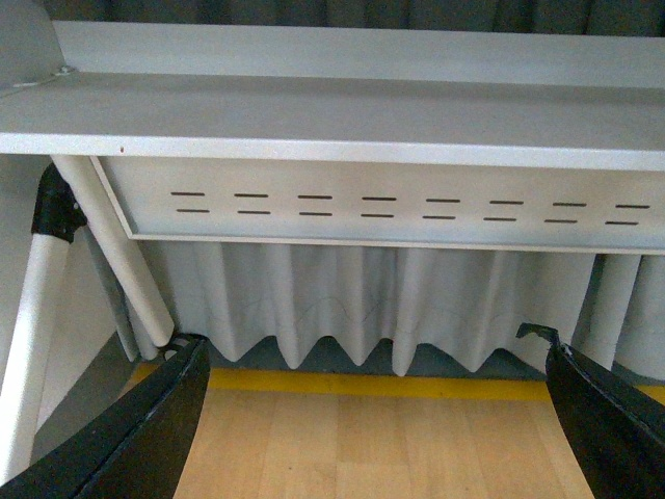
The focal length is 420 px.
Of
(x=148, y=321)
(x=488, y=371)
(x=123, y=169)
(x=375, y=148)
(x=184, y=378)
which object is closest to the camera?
(x=184, y=378)

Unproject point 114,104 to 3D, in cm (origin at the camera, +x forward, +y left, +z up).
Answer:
(48.2, 25.5, 17.7)

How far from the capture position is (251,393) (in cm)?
80.4

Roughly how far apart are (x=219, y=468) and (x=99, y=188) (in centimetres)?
47.2

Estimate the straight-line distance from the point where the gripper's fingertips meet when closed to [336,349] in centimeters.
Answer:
75.3

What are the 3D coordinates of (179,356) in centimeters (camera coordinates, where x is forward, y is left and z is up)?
(8.8, 3.2, -2.1)

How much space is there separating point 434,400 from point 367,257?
0.319m

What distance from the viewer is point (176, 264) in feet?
2.374

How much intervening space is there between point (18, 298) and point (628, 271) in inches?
35.76

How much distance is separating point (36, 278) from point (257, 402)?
43.2 cm

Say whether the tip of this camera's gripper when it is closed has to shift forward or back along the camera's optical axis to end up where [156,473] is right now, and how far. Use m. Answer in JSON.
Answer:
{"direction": "back", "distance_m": 0.025}

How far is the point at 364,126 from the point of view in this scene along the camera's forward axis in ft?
1.458

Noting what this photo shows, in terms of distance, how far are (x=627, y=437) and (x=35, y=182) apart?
2.329 feet

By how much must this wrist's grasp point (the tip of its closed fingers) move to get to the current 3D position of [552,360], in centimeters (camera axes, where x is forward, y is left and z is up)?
(-0.6, -4.2, -0.3)

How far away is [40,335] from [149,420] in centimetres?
54.5

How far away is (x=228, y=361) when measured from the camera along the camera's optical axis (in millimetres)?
851

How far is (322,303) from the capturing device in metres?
0.782

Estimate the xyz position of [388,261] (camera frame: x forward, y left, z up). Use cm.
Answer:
(73.3, -9.8, -1.1)

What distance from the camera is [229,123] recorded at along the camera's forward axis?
0.439m

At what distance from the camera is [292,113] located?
47.4cm

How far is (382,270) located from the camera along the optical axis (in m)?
0.739

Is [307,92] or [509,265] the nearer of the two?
[307,92]

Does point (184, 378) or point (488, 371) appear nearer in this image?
point (184, 378)

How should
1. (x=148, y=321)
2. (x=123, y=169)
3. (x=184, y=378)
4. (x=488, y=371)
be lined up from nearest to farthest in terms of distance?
1. (x=184, y=378)
2. (x=123, y=169)
3. (x=148, y=321)
4. (x=488, y=371)

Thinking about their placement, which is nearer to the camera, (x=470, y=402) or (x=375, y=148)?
(x=375, y=148)

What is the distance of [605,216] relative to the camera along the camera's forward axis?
584 millimetres

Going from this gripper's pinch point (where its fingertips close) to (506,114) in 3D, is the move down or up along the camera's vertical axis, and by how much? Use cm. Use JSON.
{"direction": "up", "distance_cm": 19.0}
